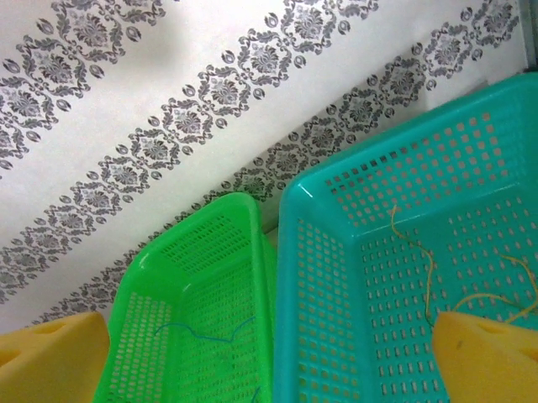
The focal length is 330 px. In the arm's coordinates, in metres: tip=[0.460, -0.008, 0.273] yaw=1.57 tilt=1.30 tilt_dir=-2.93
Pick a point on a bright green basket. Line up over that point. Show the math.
Bright green basket: at (191, 325)
Spot straight below the gripper: below the image
Offset right in the image ≈ -0.327 m
Offset up in the image ≈ 0.178 m
Image right, in the arm's axes = (cos(yaw), sin(yaw)) = (cos(1.57), sin(1.57)) = (0.001, 1.000)
Image up, in the arm's axes = (-sin(yaw), cos(yaw)) = (-1.000, 0.001)
Move = offset right × image right + offset up × image up = -0.327 × (0.001, 1.000) + 0.178 × (-1.000, 0.001) = (-0.178, -0.327) m
New position = tip + move = (0.460, -0.008) + (-0.178, -0.327) = (0.282, -0.335) m
Length of the move = √((-0.178)² + (-0.327)²) = 0.372 m
Lined up already (within 0.02 m)? 0.372 ≥ 0.02, so no
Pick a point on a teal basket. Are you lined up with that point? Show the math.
Teal basket: at (456, 168)
Spot straight below the gripper: below the image
Offset right in the image ≈ 0.080 m
Offset up in the image ≈ 0.214 m
Image right, in the arm's axes = (cos(yaw), sin(yaw)) = (cos(1.57), sin(1.57)) = (0.001, 1.000)
Image up, in the arm's axes = (-sin(yaw), cos(yaw)) = (-1.000, 0.001)
Move = offset right × image right + offset up × image up = 0.080 × (0.001, 1.000) + 0.214 × (-1.000, 0.001) = (-0.214, 0.080) m
New position = tip + move = (0.460, -0.008) + (-0.214, 0.080) = (0.246, 0.072) m
Length of the move = √((-0.214)² + 0.080²) = 0.228 m
Lined up (within 0.02 m)? 0.228 ≥ 0.02, so no
